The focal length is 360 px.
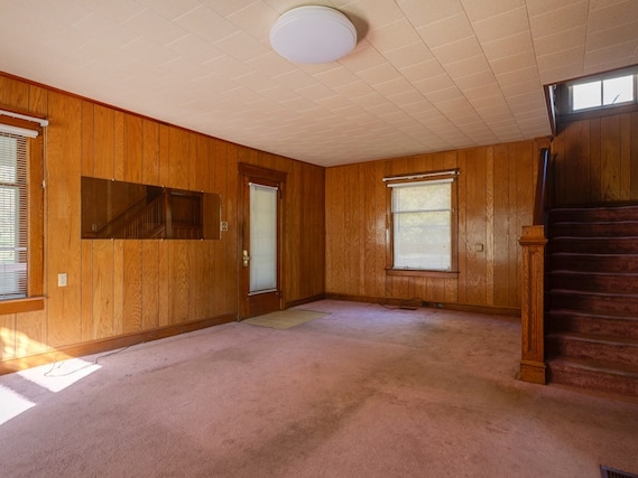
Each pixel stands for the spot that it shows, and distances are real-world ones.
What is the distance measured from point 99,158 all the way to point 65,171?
36cm

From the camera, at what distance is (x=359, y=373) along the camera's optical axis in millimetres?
3126

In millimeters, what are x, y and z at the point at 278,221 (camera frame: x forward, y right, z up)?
(5989, -673, 299)

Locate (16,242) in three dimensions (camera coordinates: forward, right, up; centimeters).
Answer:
(314, -267, -3)

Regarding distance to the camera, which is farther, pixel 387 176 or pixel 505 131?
pixel 387 176

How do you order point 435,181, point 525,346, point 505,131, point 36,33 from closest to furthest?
point 36,33 < point 525,346 < point 505,131 < point 435,181

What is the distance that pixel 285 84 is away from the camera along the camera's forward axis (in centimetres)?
332

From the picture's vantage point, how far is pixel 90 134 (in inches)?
143

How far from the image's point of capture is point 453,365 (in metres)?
3.33

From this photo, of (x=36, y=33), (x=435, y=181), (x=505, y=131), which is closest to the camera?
(x=36, y=33)

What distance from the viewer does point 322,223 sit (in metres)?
7.08

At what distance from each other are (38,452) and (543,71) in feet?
14.6

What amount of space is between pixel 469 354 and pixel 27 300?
164 inches

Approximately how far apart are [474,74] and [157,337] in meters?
4.27

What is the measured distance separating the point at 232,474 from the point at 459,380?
1.99 metres

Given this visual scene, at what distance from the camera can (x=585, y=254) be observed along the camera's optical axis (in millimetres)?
3811

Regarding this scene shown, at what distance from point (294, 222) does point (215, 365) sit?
11.1 ft

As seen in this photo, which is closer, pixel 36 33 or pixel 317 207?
pixel 36 33

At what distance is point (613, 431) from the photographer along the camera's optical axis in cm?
220

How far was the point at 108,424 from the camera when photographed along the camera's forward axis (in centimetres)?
223

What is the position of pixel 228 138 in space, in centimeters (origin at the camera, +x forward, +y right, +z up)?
(496, -125, 139)

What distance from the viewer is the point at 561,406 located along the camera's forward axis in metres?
2.52

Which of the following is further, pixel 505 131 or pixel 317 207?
pixel 317 207
